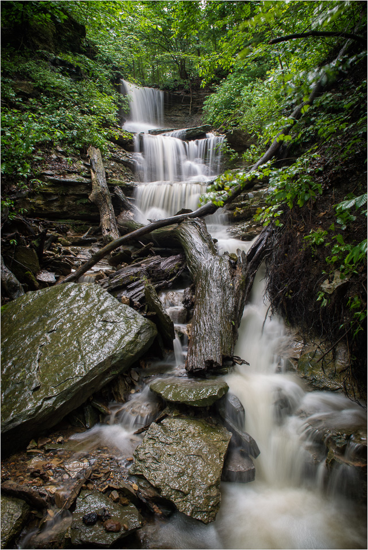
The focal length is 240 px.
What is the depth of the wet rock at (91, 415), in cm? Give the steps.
Edges: (87, 404), (91, 428)
True span ≈ 28.6 cm
Apparent span = sqrt((91 - 87)^2 + (428 - 404)^2) = 24 px
Distance = focal length * true span / apparent span = 240 * 28.6 / 24 = 286.0 cm
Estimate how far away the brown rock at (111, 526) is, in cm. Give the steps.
Edges: (103, 525), (121, 525)
True span ≈ 12.7 cm
Apparent span = 121 - 103 = 18 px
Distance = focal length * true span / apparent span = 240 * 12.7 / 18 = 169.3 cm
